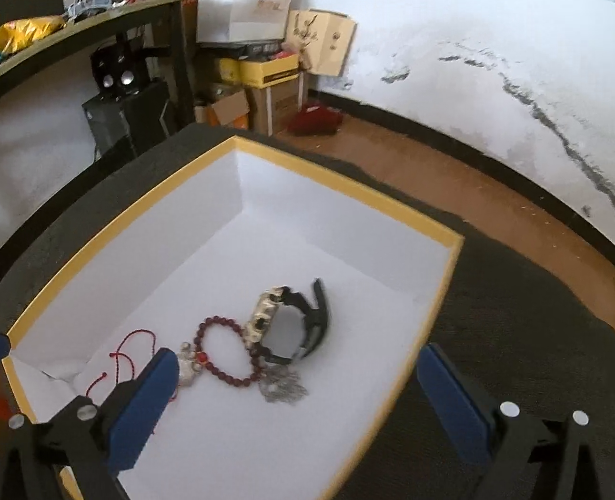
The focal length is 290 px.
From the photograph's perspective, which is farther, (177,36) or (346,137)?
(346,137)

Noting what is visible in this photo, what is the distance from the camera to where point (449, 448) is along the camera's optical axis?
19.7 centimetres

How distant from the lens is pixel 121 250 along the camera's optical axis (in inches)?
8.66

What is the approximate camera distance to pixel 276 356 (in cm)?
22.6

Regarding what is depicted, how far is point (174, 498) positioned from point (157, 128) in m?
1.076

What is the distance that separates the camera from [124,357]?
0.756 feet

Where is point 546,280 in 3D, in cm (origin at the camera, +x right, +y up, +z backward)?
(35.1, -3.7, -32.2)

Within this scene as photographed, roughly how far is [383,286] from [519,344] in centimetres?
18.6

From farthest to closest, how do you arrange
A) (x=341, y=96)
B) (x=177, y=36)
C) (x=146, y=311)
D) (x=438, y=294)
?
1. (x=341, y=96)
2. (x=177, y=36)
3. (x=146, y=311)
4. (x=438, y=294)

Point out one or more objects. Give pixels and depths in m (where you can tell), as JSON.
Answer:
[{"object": "gold-faced black watch", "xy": [287, 325], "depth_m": 0.268}, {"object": "dark red bead bracelet", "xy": [227, 351]}, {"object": "small silver chain", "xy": [282, 384]}]

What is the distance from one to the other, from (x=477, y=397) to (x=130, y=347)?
11.31 inches

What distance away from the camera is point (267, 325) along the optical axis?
22.6 cm

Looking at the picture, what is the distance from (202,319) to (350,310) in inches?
5.69

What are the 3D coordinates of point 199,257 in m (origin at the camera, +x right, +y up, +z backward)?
(-0.120, -0.008, -0.311)

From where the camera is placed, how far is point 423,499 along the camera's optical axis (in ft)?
0.548

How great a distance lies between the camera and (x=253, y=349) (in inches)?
9.46

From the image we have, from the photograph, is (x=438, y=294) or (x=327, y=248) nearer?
(x=438, y=294)

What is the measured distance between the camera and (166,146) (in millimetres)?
469
